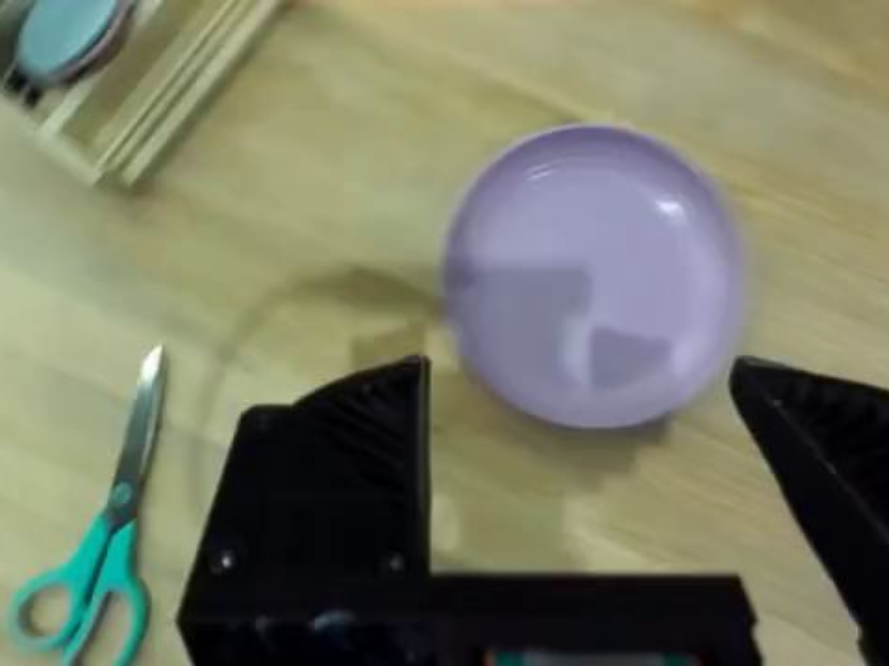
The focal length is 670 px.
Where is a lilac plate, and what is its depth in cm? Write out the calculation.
Location: (595, 267)
Opposite edges: (443, 276), (743, 276)
Span in pixels = 743 − 443 = 300 px
Real span ≈ 17.9 cm
Distance = focal length × real span ÷ span in pixels = 670 × 17.9 ÷ 300 = 40.0 cm
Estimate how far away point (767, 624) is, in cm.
40.7
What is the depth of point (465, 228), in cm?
41.0
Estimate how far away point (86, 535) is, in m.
0.413
